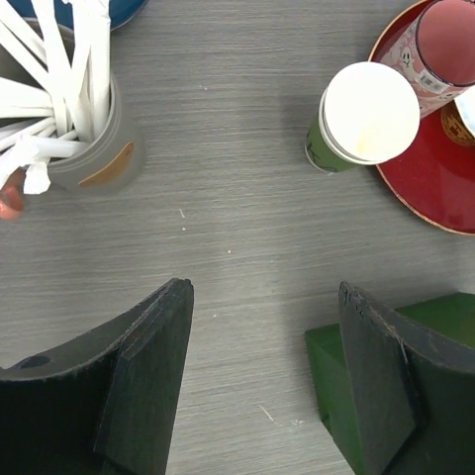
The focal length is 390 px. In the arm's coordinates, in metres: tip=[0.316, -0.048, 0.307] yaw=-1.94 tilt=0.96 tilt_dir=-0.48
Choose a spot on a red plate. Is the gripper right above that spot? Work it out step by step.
Red plate: at (446, 178)
Going straight down, the gripper lands at: (224, 275)
Offset right in the image ≈ 0.273 m
Offset up in the image ≈ 0.120 m
Image right, in the arm's axes = (cos(yaw), sin(yaw)) = (cos(-1.94), sin(-1.94)) = (-0.361, -0.933)
Image up, in the arm's axes = (-sin(yaw), cos(yaw)) = (0.933, -0.361)
Move = offset right × image right + offset up × image up = 0.273 × (-0.361, -0.933) + 0.120 × (0.933, -0.361) = (0.013, -0.298) m
Goal = tip + move = (0.316, -0.048) + (0.013, -0.298) = (0.329, -0.346) m
Distance to move = √(0.013² + (-0.298)²) = 0.298 m
Lined up (within 0.02 m)? 0.298 ≥ 0.02, so no
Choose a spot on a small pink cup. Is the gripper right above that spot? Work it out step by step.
Small pink cup: at (446, 51)
Going straight down, the gripper lands at: (224, 275)
Offset right in the image ≈ 0.197 m
Offset up in the image ≈ 0.209 m
Image right, in the arm's axes = (cos(yaw), sin(yaw)) = (cos(-1.94), sin(-1.94)) = (-0.361, -0.933)
Image up, in the arm's axes = (-sin(yaw), cos(yaw)) = (0.933, -0.361)
Move = offset right × image right + offset up × image up = 0.197 × (-0.361, -0.933) + 0.209 × (0.933, -0.361) = (0.124, -0.259) m
Goal = tip + move = (0.316, -0.048) + (0.124, -0.259) = (0.440, -0.307) m
Distance to move = √(0.124² + (-0.259)²) = 0.287 m
Lined up (within 0.02 m)? 0.287 ≥ 0.02, so no
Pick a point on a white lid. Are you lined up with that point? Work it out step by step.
White lid: at (372, 106)
Going straight down, the gripper lands at: (224, 275)
Offset right in the image ≈ 0.121 m
Offset up in the image ≈ 0.149 m
Image right, in the arm's axes = (cos(yaw), sin(yaw)) = (cos(-1.94), sin(-1.94)) = (-0.361, -0.933)
Image up, in the arm's axes = (-sin(yaw), cos(yaw)) = (0.933, -0.361)
Move = offset right × image right + offset up × image up = 0.121 × (-0.361, -0.933) + 0.149 × (0.933, -0.361) = (0.095, -0.167) m
Goal = tip + move = (0.316, -0.048) + (0.095, -0.167) = (0.411, -0.215) m
Distance to move = √(0.095² + (-0.167)²) = 0.192 m
Lined up (within 0.02 m)? 0.192 ≥ 0.02, so no
